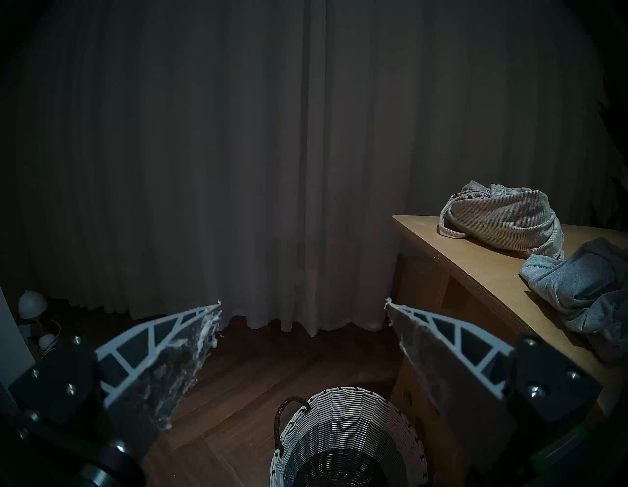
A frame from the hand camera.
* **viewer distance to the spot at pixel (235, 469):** 0.610 m.
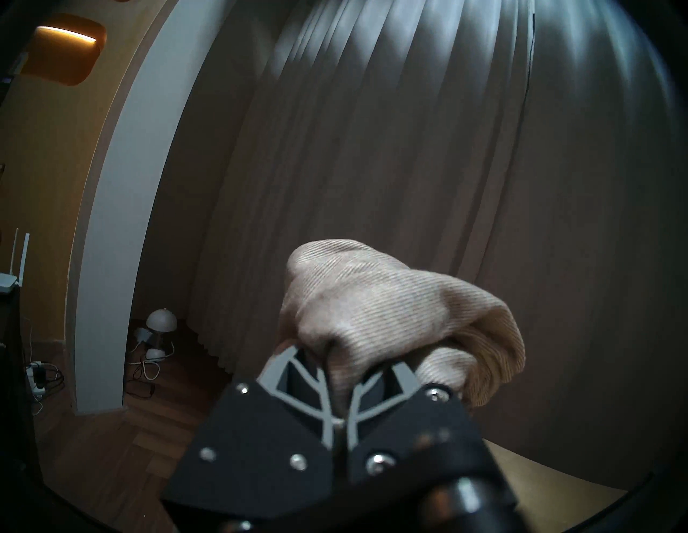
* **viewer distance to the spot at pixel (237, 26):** 1.663 m.
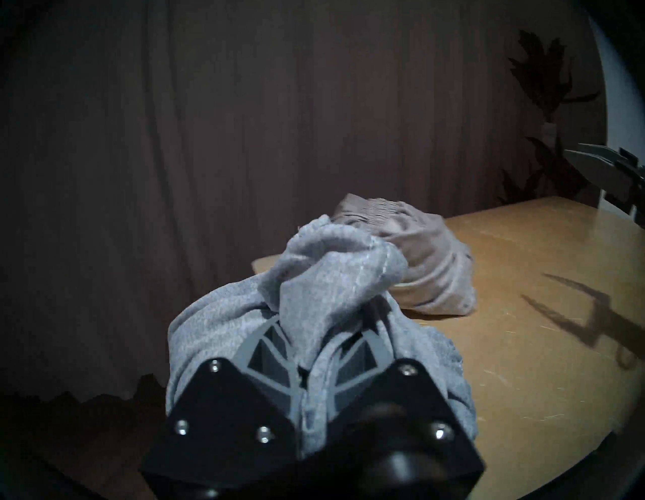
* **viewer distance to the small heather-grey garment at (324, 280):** 0.114 m.
